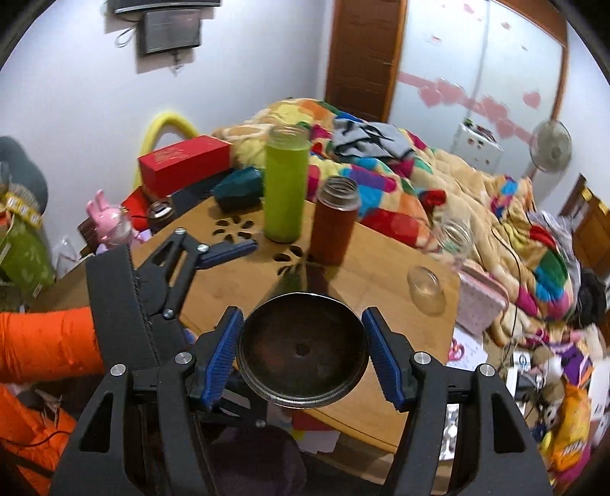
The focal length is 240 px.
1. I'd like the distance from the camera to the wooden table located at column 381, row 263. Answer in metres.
0.379
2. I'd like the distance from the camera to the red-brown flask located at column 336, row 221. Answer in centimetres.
30.3
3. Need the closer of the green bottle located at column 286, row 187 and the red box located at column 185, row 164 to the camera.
green bottle
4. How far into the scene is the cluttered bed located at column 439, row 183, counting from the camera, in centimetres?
69.1
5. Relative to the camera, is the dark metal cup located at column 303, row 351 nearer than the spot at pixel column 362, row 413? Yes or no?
yes
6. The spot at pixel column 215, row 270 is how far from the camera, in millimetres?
339
